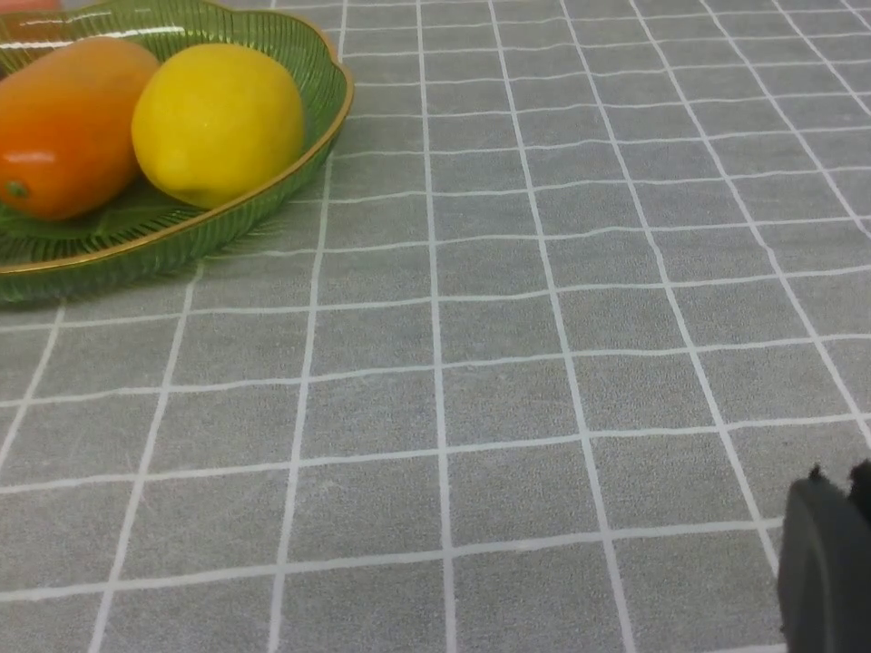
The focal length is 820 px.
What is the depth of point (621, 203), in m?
0.382
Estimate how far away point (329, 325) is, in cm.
31.9
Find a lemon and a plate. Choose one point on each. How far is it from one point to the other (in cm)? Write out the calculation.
Lemon: pixel (218, 119), depth ≈ 33.8 cm
Plate: pixel (8, 243), depth ≈ 35.4 cm
Offset in the image plane ≈ 10.7 cm
Depth offset = 35.4 - 33.8 = 1.6 cm
Total distance = √(offset in the image plane² + depth offset²) = √(10.7² + 1.6²) = 10.8 cm
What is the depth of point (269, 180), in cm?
35.6
